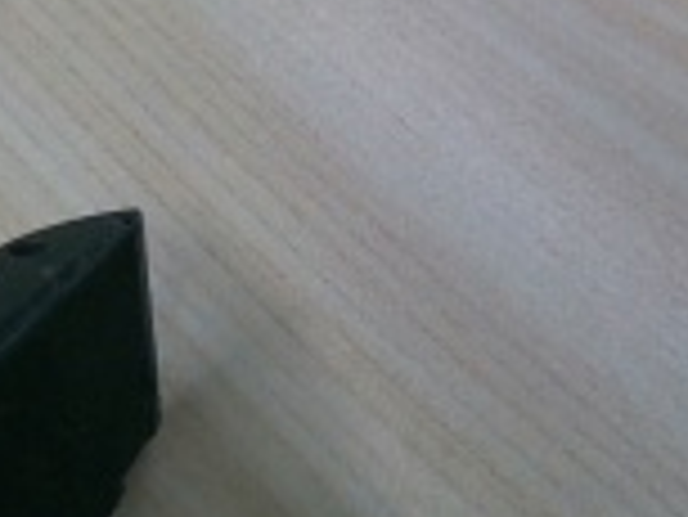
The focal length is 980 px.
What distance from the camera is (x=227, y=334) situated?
0.108 meters

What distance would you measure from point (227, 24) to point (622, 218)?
0.179ft

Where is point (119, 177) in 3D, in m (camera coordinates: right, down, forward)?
(-0.025, -0.010, 0.118)

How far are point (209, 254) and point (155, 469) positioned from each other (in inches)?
0.92

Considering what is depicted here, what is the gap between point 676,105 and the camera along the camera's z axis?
11.0 cm

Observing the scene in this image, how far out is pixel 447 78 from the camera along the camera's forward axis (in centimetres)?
11.6

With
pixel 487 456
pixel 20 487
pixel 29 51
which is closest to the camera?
pixel 20 487

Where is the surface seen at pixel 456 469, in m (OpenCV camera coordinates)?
(0.012, 0.021, 0.099)

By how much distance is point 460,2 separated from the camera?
120mm

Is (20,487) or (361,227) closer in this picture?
(20,487)

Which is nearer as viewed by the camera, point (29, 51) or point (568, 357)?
point (568, 357)

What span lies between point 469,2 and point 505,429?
54mm

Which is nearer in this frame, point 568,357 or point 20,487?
point 20,487

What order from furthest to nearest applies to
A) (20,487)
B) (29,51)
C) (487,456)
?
(29,51) → (487,456) → (20,487)

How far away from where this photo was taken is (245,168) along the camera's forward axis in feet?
0.379

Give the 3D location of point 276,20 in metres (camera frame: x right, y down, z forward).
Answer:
(-0.008, -0.030, 0.123)

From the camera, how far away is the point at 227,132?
11.8 centimetres

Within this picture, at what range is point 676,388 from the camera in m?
0.098

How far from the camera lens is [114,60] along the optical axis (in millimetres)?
124

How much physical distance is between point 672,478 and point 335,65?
6.2cm

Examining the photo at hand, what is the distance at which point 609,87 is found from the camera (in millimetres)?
113

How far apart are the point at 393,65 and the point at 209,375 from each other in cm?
4.2
